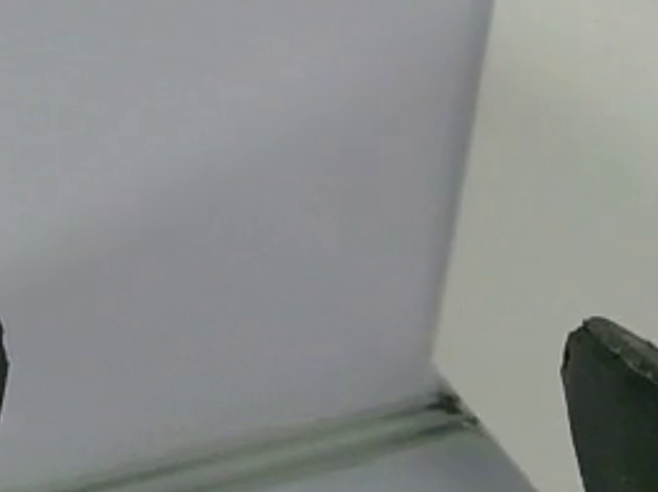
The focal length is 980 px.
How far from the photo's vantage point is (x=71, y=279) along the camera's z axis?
0.668 meters

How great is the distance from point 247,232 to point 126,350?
0.125m

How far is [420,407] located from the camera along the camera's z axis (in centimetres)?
88.2

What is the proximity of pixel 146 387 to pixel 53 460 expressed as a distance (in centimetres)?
9.1

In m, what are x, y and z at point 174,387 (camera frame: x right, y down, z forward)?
(-0.121, 0.110, 0.759)

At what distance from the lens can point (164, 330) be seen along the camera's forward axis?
72.6 cm

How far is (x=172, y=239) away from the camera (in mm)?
687

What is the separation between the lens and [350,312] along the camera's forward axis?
79.9 centimetres

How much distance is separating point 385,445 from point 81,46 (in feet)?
1.468

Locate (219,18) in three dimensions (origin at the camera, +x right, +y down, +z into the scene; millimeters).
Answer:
(-70, -144, 615)

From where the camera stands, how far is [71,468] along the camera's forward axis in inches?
29.81

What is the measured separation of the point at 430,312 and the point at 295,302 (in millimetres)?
134

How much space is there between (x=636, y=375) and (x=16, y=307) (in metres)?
0.595

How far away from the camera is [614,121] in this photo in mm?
582

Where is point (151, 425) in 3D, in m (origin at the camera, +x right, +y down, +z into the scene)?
(-0.140, 0.141, 0.769)

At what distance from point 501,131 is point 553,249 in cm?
9.2

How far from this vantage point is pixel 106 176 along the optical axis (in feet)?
2.096

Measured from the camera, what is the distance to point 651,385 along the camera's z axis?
4.59 inches
